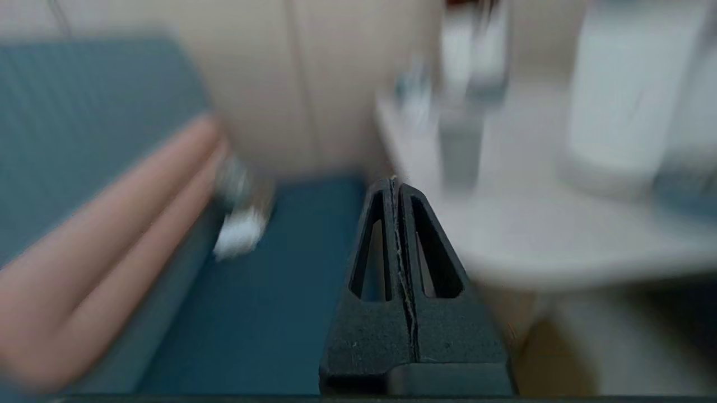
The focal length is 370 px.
Is the spot at pixel column 372, row 123 at a shallower depth than the cup at column 461, row 146? Write 1 for yes and 0 for no. Answer: 0
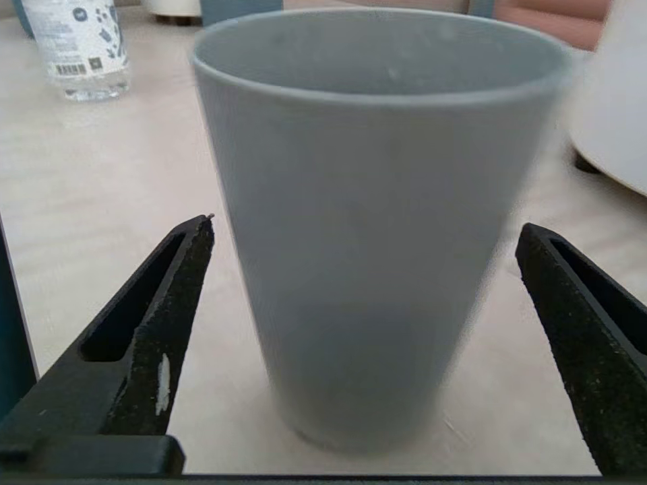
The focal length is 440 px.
Is the spot at pixel column 31, row 279 at a shallower depth than the cup at column 375, row 222? Write 1 for yes and 0 for no. Answer: 0
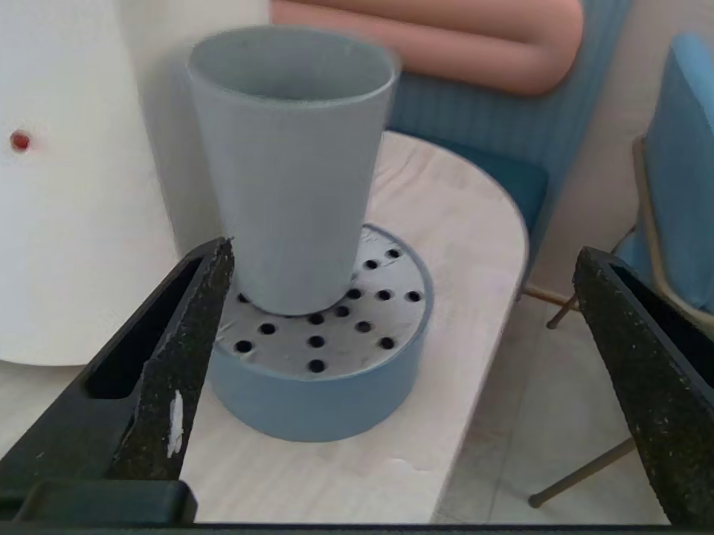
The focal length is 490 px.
Is the spot at pixel column 122, row 216 at a shallower depth than the blue chair at column 708, row 201? Write 1 for yes and 0 for no. Answer: 1
